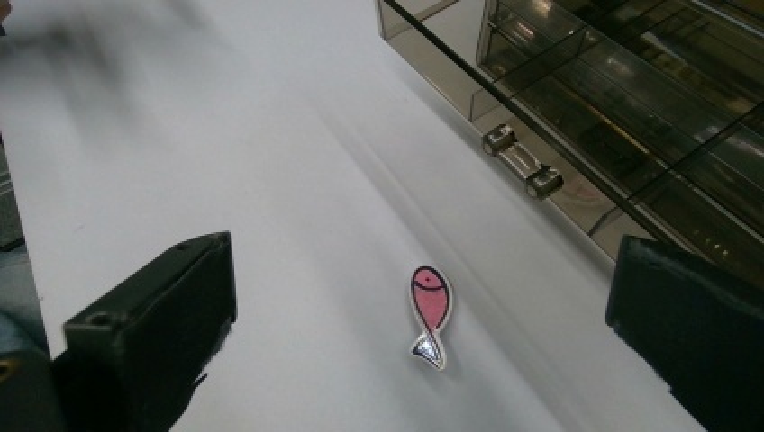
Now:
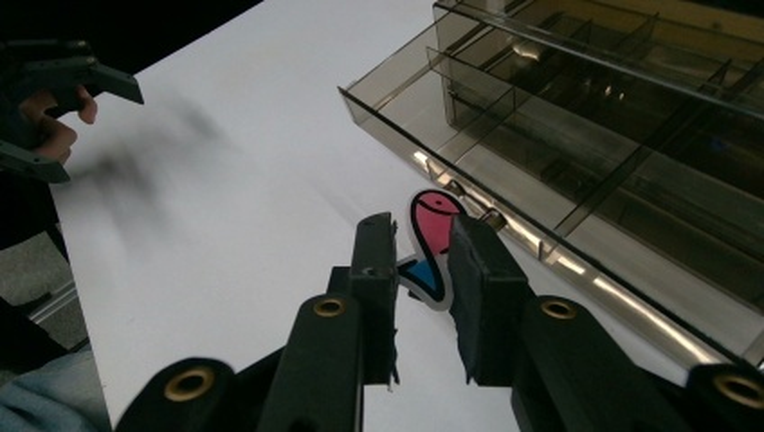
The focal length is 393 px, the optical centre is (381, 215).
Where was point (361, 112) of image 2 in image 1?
[397, 20]
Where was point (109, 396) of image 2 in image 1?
[46, 311]
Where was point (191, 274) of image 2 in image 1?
[158, 185]
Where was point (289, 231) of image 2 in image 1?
[280, 153]
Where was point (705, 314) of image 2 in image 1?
hidden
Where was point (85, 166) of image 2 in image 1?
[32, 32]
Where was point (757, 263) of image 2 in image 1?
out of view
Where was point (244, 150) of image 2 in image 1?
[234, 49]
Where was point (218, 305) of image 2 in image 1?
[188, 225]
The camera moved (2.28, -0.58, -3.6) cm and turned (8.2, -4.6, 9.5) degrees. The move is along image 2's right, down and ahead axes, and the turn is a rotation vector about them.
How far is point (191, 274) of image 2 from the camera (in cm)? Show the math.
Match in image 1: (158, 185)
Lens distortion: small
Corrected for the turn = (158, 185) rotated by (-8.2, 4.6, -9.5) degrees = (200, 275)
Parallax in x = 200 − 191 = 9 px, too small to triangulate
Depth ≈ 30.6 cm
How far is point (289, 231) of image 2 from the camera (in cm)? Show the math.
Match in image 1: (280, 153)
Lens distortion: small
Corrected for the turn = (280, 153) rotated by (-8.2, 4.6, -9.5) degrees = (310, 225)
Parallax in x = 310 − 289 = 21 px
Pixels from centre = 310 − 381 = -71 px
Depth = (focal length × move right − pixels from centre × move ahead) ÷ parallax = (393 × 2.28 − (-71) × (-3.6)) ÷ 21 = (896.04 − 255.6) ÷ 21 = 640.44 ÷ 21 = 30.5 cm
